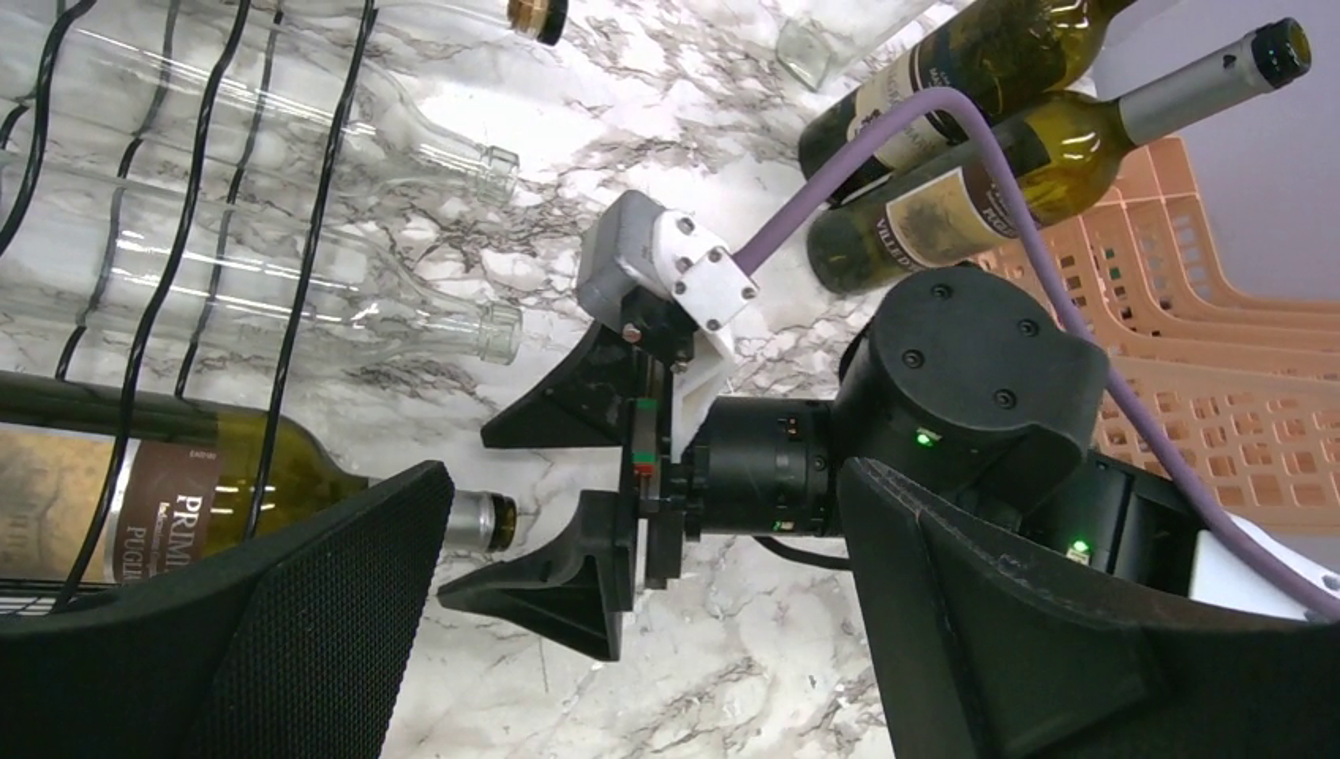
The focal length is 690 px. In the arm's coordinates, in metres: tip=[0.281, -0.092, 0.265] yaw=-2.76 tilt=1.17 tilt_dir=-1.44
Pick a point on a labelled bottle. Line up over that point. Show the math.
Labelled bottle: at (193, 454)
Going straight down, the gripper lands at: (420, 517)
Gap right in the picture ≈ -0.096 m
Gap up in the picture ≈ 0.018 m
Picture right, in the arm's axes = (cos(yaw), sin(yaw)) = (cos(-2.76), sin(-2.76)) = (-0.928, -0.372)
Picture up, in the arm's axes = (-sin(yaw), cos(yaw)) = (0.372, -0.928)
Move = gap right × picture right + gap up × picture up = -0.096 × (-0.928, -0.372) + 0.018 × (0.372, -0.928) = (0.096, 0.019) m
Goal = tip + move = (0.281, -0.092) + (0.096, 0.019) = (0.377, -0.073) m
Length of the move = √(0.096² + 0.019²) = 0.098 m
Lined up before the move (within 0.02 m)? 0.098 ≥ 0.02, so no
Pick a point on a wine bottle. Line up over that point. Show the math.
Wine bottle: at (928, 220)
Going straight down, the gripper lands at: (420, 517)
Gap right in the picture ≈ 0.272 m
Gap up in the picture ≈ 0.184 m
Picture right, in the arm's axes = (cos(yaw), sin(yaw)) = (cos(-2.76), sin(-2.76)) = (-0.928, -0.372)
Picture up, in the arm's axes = (-sin(yaw), cos(yaw)) = (0.372, -0.928)
Move = gap right × picture right + gap up × picture up = 0.272 × (-0.928, -0.372) + 0.184 × (0.372, -0.928) = (-0.184, -0.272) m
Goal = tip + move = (0.281, -0.092) + (-0.184, -0.272) = (0.097, -0.364) m
Length of the move = √((-0.184)² + (-0.272)²) = 0.328 m
Lined up before the move (within 0.02 m)? 0.328 ≥ 0.02, so no
